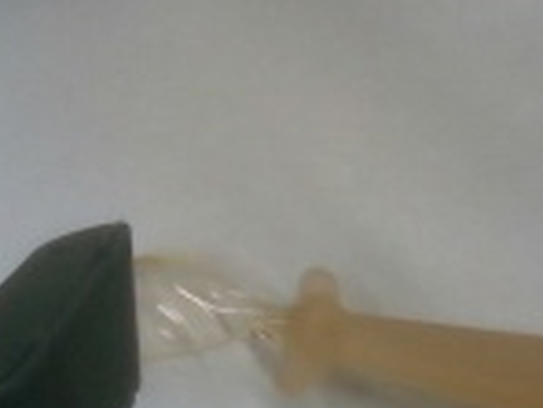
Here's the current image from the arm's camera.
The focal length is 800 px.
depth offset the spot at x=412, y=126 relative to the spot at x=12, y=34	-38 mm
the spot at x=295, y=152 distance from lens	199 mm
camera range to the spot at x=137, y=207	198 mm
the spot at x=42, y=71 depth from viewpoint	226 mm
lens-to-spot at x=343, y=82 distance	207 mm
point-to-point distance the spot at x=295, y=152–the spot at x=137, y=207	41 mm
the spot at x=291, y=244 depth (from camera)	186 mm
